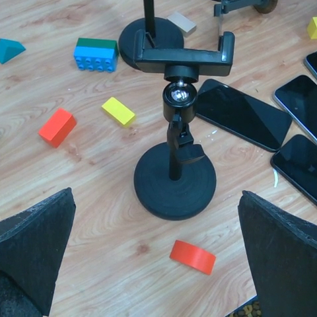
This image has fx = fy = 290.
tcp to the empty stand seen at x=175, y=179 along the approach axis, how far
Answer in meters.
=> 0.136 m forward.
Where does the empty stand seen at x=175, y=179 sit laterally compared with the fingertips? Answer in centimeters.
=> 2.2 cm to the right or so.
